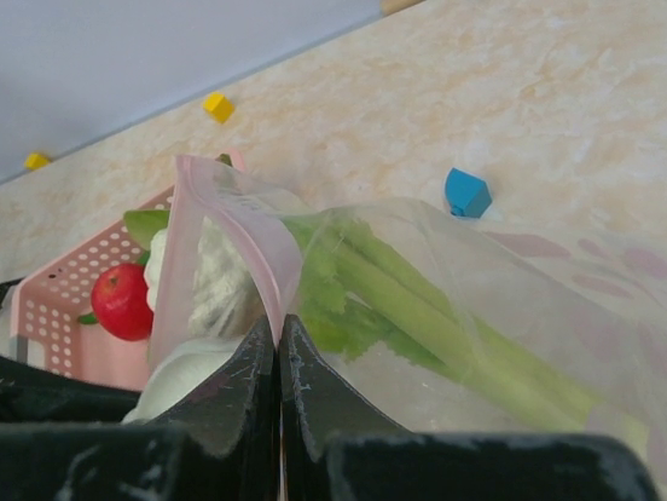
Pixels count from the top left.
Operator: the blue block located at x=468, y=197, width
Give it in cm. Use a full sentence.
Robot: The blue block located at x=468, y=197 measures 4.0 cm across.
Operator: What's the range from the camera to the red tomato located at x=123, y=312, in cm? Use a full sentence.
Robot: The red tomato located at x=123, y=312 sits 49.6 cm from the camera.
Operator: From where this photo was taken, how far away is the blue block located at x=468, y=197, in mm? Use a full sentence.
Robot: Relative to the camera, the blue block located at x=468, y=197 sits at a depth of 412 mm.
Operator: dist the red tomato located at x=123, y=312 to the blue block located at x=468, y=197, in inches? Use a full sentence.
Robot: The real-world distance between the red tomato located at x=123, y=312 and the blue block located at x=468, y=197 is approximately 12.9 in.
